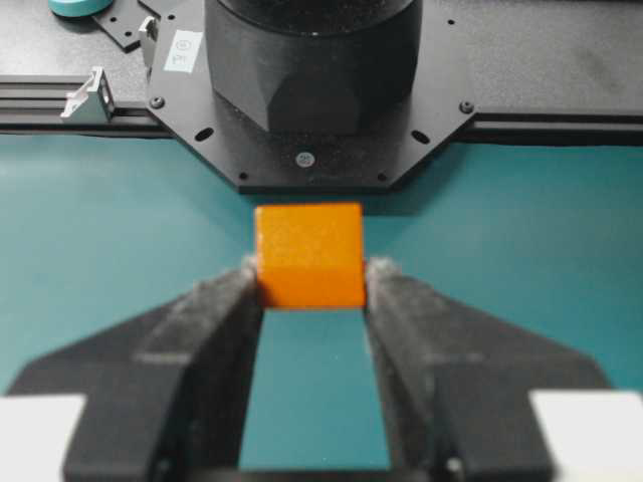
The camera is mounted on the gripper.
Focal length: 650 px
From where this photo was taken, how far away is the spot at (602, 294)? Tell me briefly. 34 centimetres from the camera.
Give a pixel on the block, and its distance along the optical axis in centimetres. (308, 255), 15 centimetres
